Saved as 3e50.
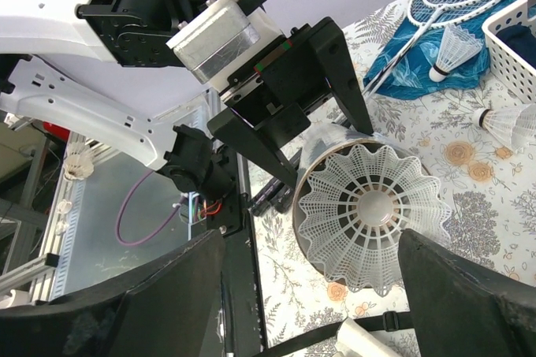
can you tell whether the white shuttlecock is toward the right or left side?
right

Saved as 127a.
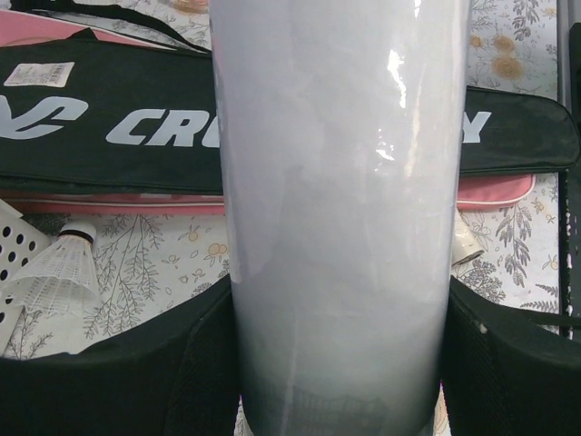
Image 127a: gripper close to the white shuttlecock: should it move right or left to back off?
right

